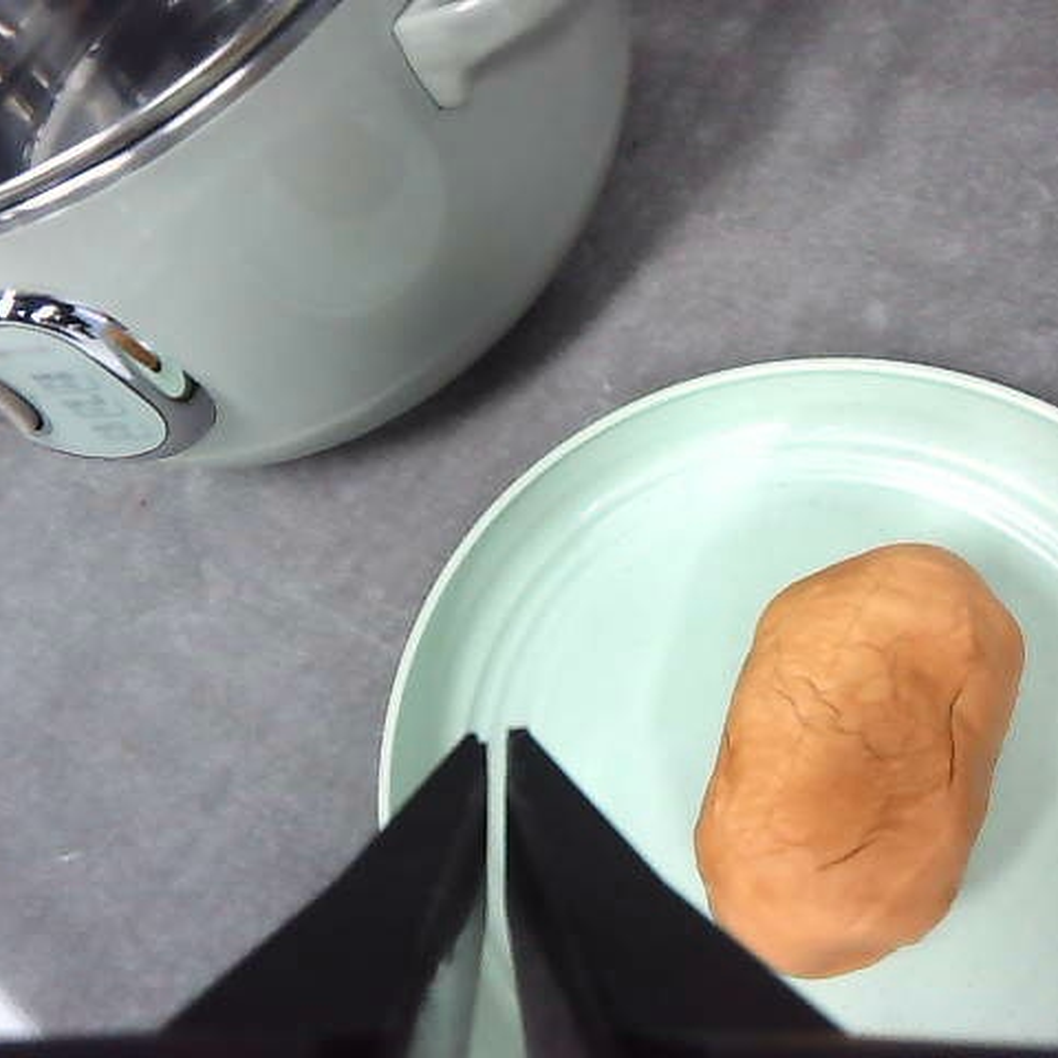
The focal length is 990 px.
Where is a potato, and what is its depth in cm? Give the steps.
Position in the image: (843, 810)
Opposite edges: (797, 976), (918, 545)
Span in the image = sqrt((918 - 797)**2 + (976 - 545)**2) = 448 px
Actual span ~ 8.7 cm
Distance = focal length * actual span / span in the image = 990 * 8.7 / 448 = 19.2 cm
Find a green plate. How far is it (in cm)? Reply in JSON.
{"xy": [589, 618], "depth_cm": 27.0}
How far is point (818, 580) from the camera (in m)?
0.208
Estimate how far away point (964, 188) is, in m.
0.285
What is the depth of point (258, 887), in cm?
28.2
